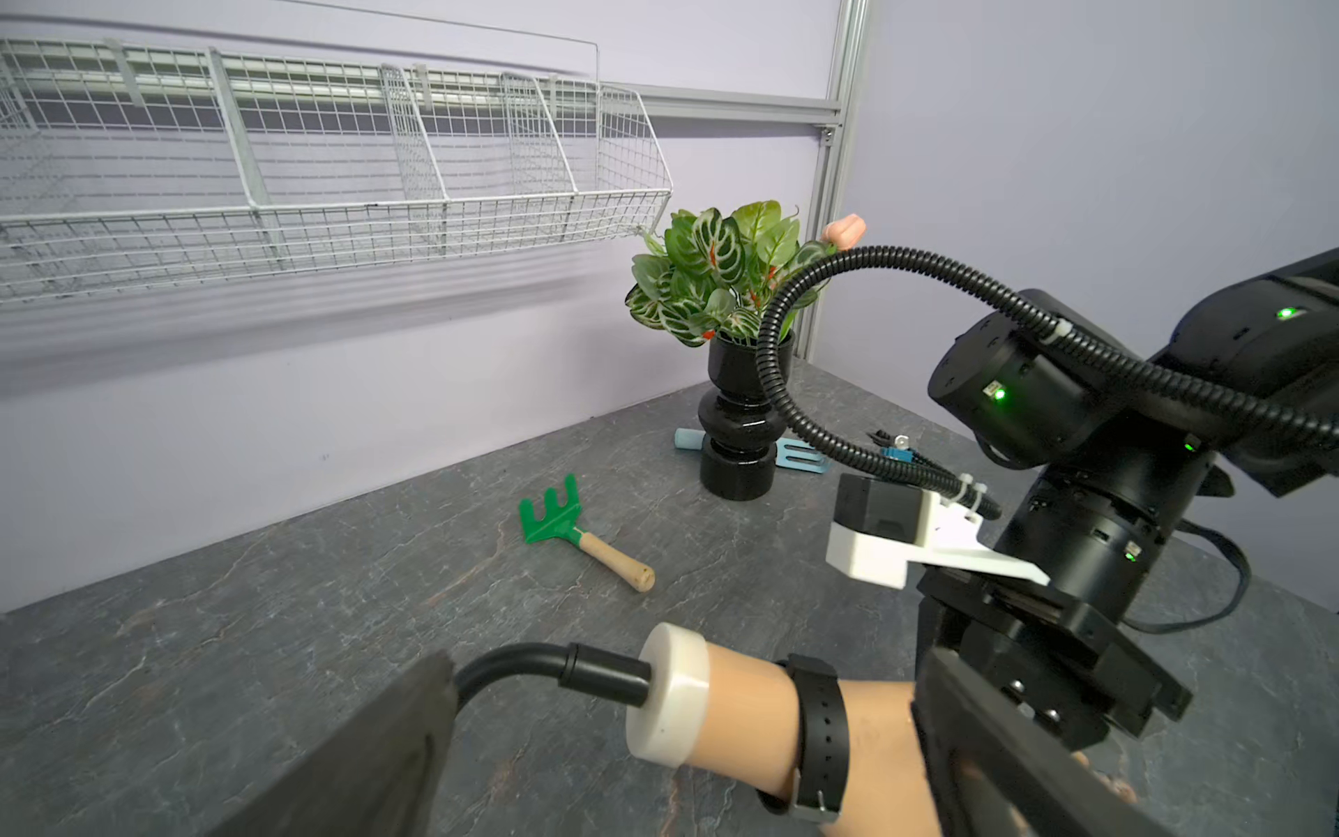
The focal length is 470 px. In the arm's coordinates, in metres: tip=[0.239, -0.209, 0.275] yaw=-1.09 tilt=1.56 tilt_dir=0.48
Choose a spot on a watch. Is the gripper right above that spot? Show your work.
Watch: at (825, 736)
Going straight down, the gripper lands: below the picture
Offset right in the picture ≈ 0.068 m
Offset up in the picture ≈ 0.056 m
Picture right, in the arm's axes = (cos(yaw), sin(yaw)) = (cos(-1.09), sin(-1.09)) = (0.462, -0.887)
Picture up, in the arm's axes = (-sin(yaw), cos(yaw)) = (0.887, 0.462)
Move = offset right × picture right + offset up × picture up = 0.068 × (0.462, -0.887) + 0.056 × (0.887, 0.462) = (0.081, -0.034) m
Target = tip + move = (0.239, -0.209) + (0.081, -0.034) = (0.320, -0.243) m
Distance to move = √(0.081² + (-0.034)²) = 0.088 m
Lined up (within 0.02 m)? 0.088 ≥ 0.02, so no
